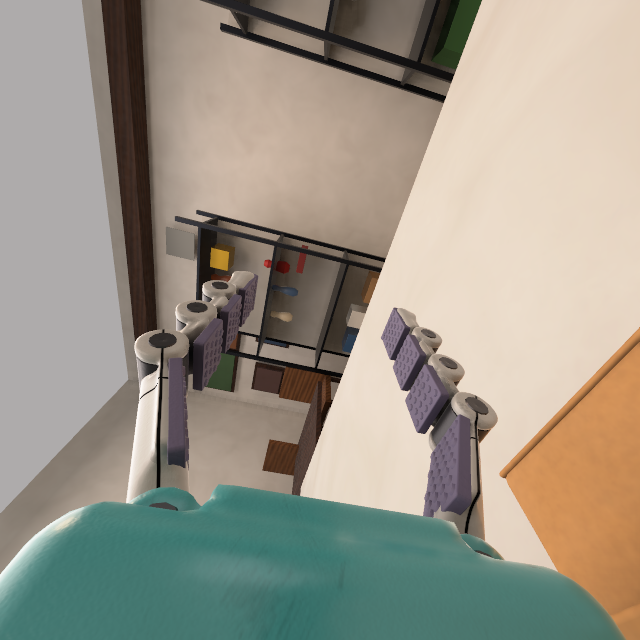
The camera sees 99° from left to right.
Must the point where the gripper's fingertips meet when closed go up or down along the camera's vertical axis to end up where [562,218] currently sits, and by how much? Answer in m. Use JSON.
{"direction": "up", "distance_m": 0.117}

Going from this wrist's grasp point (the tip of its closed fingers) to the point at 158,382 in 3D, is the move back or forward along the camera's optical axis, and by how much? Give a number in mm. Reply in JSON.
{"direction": "back", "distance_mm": 77}

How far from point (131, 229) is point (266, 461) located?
285.3 cm

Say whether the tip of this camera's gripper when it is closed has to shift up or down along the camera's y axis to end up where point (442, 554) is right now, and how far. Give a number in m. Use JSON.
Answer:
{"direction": "down", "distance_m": 0.037}

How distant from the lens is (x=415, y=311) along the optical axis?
0.64 metres

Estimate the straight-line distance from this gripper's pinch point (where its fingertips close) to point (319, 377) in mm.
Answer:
3010

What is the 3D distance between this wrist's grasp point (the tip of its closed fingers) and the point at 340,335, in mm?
2955

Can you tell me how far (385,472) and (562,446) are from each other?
0.54 meters

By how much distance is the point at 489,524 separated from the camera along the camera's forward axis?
0.32 m

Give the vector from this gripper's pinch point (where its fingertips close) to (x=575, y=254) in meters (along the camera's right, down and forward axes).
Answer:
(0.272, -0.069, 0.140)

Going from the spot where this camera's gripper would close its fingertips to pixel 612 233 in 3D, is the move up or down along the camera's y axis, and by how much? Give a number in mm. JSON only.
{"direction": "up", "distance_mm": 82}

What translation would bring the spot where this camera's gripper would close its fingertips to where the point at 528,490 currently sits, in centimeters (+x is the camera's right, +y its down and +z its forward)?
(12.2, 10.2, 1.0)

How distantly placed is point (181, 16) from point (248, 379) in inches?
151.76

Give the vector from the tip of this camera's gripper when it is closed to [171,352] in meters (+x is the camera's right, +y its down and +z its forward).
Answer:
(-0.046, 0.011, -0.068)

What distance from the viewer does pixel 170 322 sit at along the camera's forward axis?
3.62m

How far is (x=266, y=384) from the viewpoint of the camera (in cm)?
398.5

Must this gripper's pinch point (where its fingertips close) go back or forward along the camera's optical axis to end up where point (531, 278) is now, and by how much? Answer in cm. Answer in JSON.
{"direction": "forward", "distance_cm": 18.8}

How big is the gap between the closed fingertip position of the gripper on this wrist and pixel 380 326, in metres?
0.75

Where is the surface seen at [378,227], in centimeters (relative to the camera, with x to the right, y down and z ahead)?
(64.4, -101.8, 297.7)

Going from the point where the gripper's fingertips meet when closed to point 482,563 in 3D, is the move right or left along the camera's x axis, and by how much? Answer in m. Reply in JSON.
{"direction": "right", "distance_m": 0.023}
